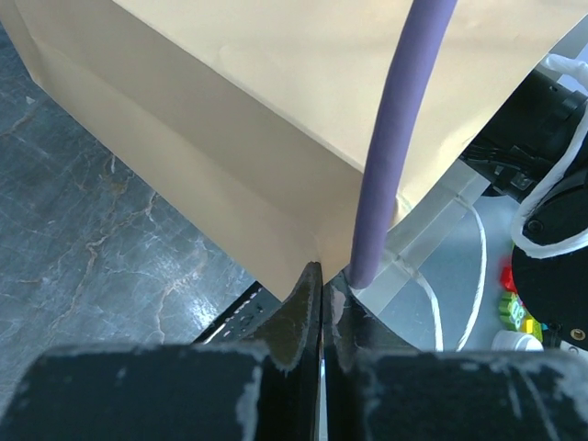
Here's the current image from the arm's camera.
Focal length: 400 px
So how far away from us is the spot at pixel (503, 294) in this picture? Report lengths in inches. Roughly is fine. Close to 27 in.
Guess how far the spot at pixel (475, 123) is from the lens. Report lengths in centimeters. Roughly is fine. About 11 cm.
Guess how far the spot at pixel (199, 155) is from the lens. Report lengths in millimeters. Its depth is about 154 mm.
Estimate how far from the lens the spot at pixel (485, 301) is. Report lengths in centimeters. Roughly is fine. Looks like 66 cm.
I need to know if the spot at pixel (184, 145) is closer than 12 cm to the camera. no
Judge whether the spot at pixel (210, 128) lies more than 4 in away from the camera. yes
